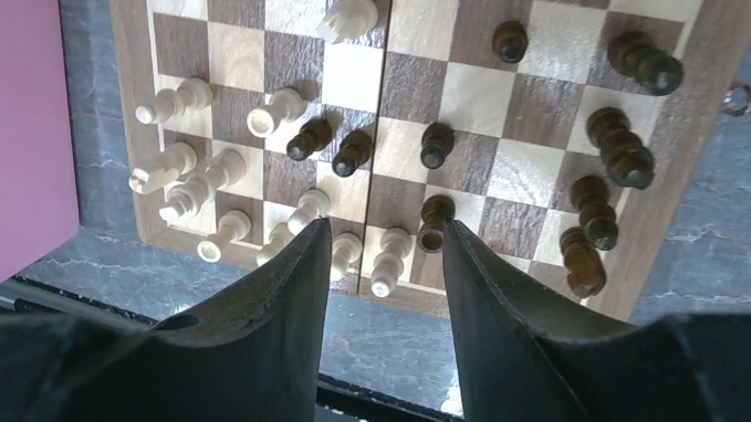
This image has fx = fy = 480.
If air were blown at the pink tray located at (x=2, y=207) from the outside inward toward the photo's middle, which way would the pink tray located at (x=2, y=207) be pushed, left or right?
right
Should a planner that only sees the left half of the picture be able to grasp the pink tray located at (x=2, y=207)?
yes
